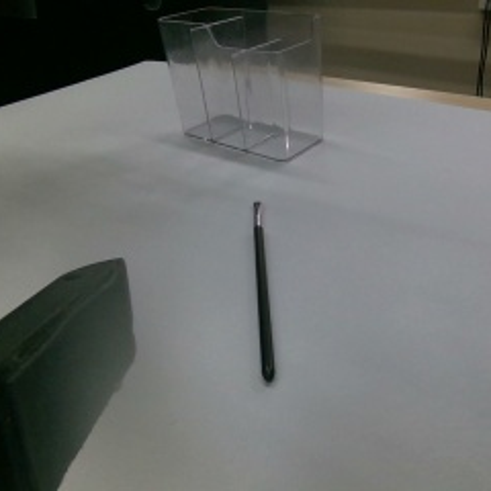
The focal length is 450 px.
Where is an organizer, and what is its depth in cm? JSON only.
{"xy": [244, 82], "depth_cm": 33.4}
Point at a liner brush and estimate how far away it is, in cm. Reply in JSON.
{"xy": [262, 293], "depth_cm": 22.6}
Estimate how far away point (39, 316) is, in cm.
6.5
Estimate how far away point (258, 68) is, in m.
0.319
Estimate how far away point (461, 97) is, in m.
0.525
